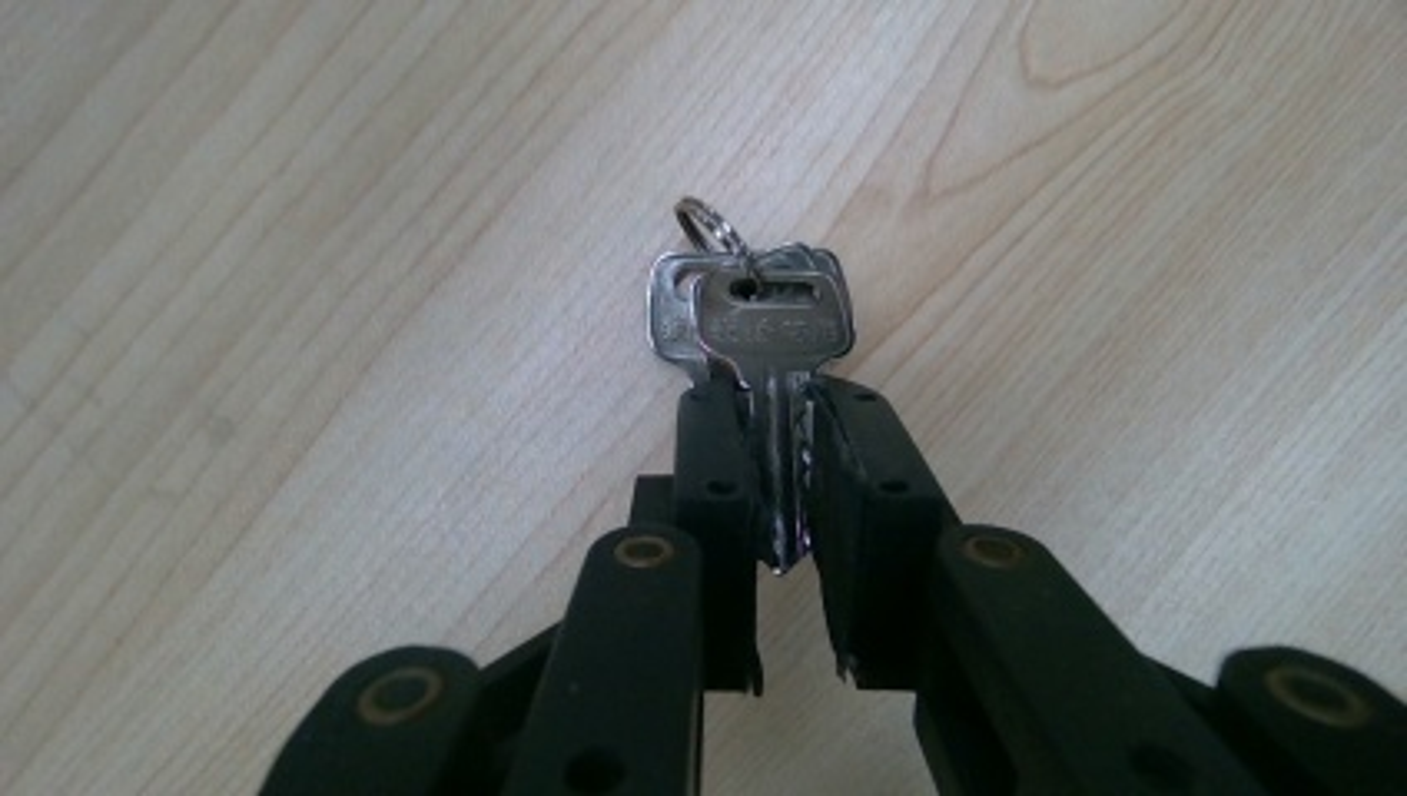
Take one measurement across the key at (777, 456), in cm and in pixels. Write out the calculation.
Physical size ~ 4.2 cm
Edges: (770, 273), (783, 572)
Size in the image = sqrt((783 - 770)**2 + (572 - 273)**2) = 299 px
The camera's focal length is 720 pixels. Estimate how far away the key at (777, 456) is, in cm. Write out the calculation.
Depth = focal length * physical size / size in the image = 720 * 4.2 / 299 = 10.1 cm
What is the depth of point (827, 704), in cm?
12.7
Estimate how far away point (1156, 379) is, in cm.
12.6
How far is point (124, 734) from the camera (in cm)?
13.1
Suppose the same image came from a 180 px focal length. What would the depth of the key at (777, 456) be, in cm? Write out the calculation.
Depth = focal length * physical size / size in the image = 180 * 4.2 / 299 = 2.5 cm
